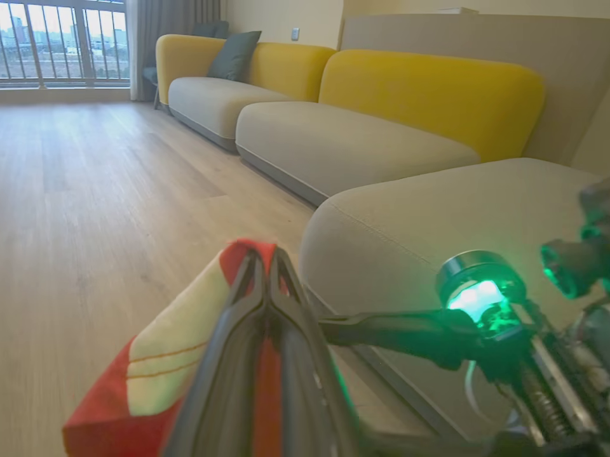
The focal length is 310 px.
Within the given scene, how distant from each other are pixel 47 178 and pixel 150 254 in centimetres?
89.4

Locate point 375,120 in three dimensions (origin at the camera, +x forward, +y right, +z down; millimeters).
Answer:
(1485, 327, -512)

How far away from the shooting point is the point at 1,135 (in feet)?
5.91

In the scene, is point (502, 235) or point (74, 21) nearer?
point (502, 235)

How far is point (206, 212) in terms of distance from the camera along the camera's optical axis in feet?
4.19

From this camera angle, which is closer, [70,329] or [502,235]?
[502,235]

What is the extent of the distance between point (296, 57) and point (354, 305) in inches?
76.91

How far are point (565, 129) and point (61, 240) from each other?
2.14 m

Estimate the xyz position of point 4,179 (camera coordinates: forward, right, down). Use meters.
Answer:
(1.294, -1.423, -0.232)

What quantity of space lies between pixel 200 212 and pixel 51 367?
76.1 centimetres

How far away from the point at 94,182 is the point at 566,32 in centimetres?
225.0

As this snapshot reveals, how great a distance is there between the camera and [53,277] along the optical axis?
832 mm

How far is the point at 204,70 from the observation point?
2.68m

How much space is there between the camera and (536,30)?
1.45m

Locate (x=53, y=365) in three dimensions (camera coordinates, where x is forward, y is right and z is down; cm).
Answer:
(61.8, -54.8, 30.2)

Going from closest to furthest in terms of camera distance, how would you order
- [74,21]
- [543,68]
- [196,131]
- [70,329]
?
[70,329] < [543,68] < [196,131] < [74,21]

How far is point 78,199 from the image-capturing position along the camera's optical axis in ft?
4.04

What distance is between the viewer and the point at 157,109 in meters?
2.90

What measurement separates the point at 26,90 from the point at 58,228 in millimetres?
2682

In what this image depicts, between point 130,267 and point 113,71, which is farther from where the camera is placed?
point 113,71

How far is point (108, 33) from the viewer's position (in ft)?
10.03

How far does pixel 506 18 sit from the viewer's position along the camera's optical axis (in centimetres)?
152.0

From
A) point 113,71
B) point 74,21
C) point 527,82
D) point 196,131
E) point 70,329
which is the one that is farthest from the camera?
point 113,71
